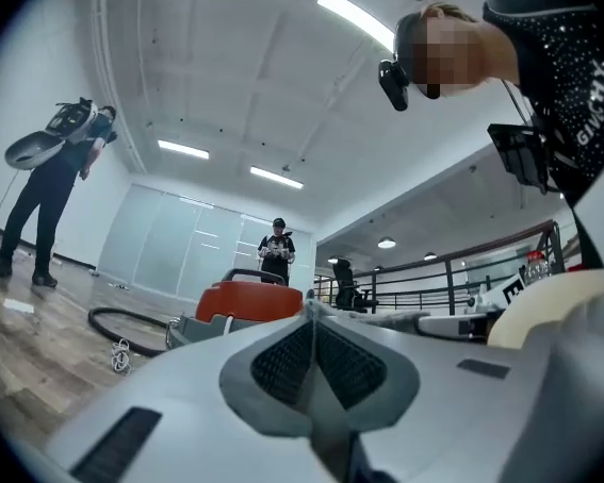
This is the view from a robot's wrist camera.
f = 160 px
What's the distance from my viewpoint to the point at column 303, row 133?
About 3.32 metres

What's the distance from my viewpoint to the point at column 303, row 85?
About 2.29 metres

What's the distance from my viewpoint to the point at column 395, row 188?
About 2.56 metres

What's the distance from my viewpoint to the point at column 306, row 133?
About 3.31 metres

What's the distance from my viewpoint to the point at column 341, row 249?
About 7.45 metres

What's the distance from my viewpoint to the point at column 180, row 213?
About 3.60 metres

